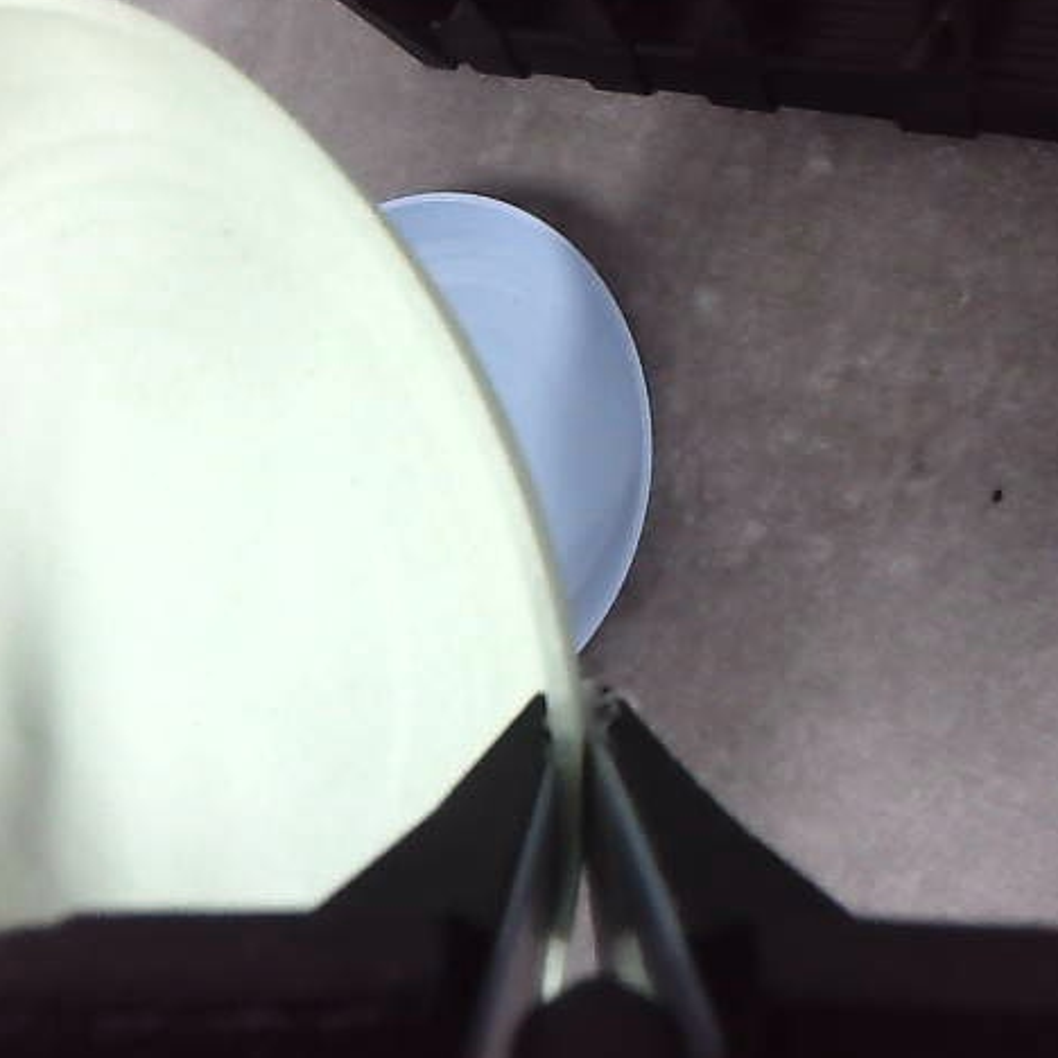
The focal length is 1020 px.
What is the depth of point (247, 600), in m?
0.167
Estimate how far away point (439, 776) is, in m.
0.155
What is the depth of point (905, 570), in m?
0.319
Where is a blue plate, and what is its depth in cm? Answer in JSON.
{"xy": [550, 335], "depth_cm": 37.8}
